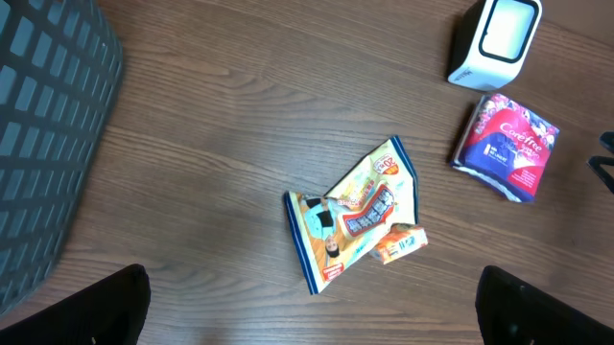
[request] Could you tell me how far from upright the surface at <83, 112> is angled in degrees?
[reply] ~6 deg.
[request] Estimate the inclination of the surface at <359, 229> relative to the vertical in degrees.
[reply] ~36 deg.
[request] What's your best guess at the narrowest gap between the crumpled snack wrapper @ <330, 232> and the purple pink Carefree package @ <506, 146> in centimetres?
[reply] ~6.3 centimetres.
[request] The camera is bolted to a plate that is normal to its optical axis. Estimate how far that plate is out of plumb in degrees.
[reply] ~80 deg.
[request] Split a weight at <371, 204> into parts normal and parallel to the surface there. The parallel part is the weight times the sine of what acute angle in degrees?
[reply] ~66 deg.
